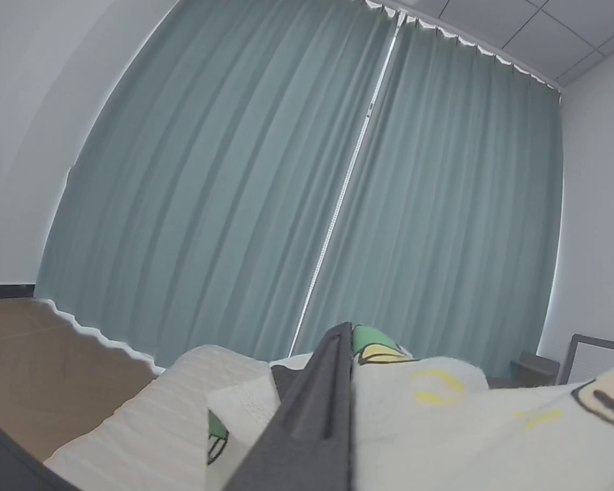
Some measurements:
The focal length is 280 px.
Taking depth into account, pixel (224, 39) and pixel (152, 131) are 0.79 m apart.
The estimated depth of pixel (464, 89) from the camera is 1.56 m.
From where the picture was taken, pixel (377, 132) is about 1.54 m away.
